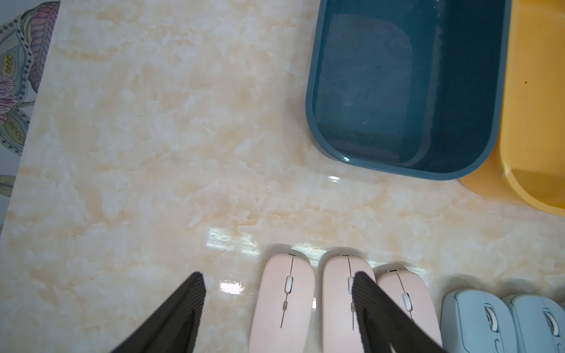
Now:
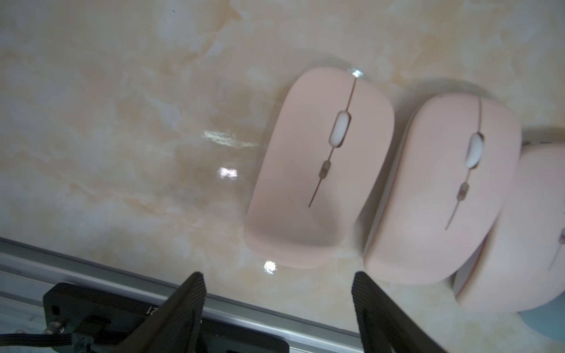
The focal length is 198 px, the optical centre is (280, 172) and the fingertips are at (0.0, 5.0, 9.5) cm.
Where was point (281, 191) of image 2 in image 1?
[266, 320]
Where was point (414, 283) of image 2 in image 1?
out of view
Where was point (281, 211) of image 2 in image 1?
[267, 332]
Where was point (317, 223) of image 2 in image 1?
[287, 336]
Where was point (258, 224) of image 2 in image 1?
[256, 342]
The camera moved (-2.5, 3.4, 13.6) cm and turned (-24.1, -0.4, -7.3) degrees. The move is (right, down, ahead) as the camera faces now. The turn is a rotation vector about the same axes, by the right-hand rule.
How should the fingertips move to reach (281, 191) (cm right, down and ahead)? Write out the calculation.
In image 1: (266, 320)
Lens distortion: small, but non-square pixels can throw off triangulation
Depth ~ 10.0 cm
Right of the camera = (x - centre x) * depth / focal length = (281 - 280) * 10.0 / 198 = 0.1 cm
Down from the camera = (y - centre y) * depth / focal length = (191 - 172) * 10.0 / 198 = 1.0 cm
From the fingertips = (right, down, depth) - fingertips = (0.1, 1.0, 10.0) - (0.0, 5.0, 9.5) = (0.1, -4.0, 0.5) cm
Between the fingers? no
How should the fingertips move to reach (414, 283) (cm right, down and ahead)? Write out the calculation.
In image 1: out of view, so can't triangulate
Depth ~ 12.8 cm
Right of the camera ~ 8.7 cm
Down from the camera ~ 6.7 cm
From the fingertips = (right, down, depth) - fingertips = (8.7, 6.7, 12.8) - (0.0, 5.0, 9.5) = (8.7, 1.7, 3.3) cm
Between the fingers? no
